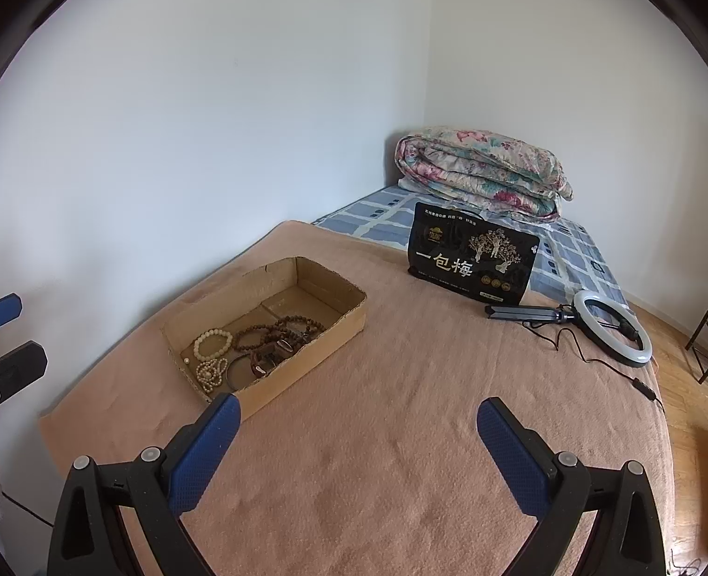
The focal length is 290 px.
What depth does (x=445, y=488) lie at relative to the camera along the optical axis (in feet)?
0.76

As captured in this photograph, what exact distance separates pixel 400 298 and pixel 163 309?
437 mm

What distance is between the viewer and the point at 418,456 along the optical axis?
266mm

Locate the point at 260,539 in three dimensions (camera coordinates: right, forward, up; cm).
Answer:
(-9.1, 18.2, -23.5)

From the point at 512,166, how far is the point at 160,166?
3.596 feet

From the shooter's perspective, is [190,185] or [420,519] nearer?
[420,519]

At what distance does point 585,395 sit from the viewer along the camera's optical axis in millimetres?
320

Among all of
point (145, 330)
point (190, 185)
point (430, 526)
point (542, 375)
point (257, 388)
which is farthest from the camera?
point (190, 185)

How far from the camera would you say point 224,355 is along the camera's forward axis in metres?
0.36

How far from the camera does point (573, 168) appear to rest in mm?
1093

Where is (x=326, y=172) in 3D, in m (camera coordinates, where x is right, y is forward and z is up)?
(-0.083, 0.814, 0.351)

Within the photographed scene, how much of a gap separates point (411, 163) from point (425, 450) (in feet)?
3.56

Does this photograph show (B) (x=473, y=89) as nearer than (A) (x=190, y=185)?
No

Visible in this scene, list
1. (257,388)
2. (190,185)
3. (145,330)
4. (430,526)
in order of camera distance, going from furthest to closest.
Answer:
(190,185)
(145,330)
(257,388)
(430,526)

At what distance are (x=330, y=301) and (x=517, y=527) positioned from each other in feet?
1.38

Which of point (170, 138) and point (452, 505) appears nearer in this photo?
point (452, 505)

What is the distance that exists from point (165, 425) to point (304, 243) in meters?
0.49

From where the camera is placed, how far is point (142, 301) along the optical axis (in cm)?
42.1

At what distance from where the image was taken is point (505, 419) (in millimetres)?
83

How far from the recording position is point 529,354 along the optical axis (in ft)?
1.31

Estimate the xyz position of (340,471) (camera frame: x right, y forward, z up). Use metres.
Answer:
(-0.014, 0.251, -0.189)

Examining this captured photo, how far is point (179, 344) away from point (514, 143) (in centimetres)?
121.5

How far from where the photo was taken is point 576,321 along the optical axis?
0.46 meters
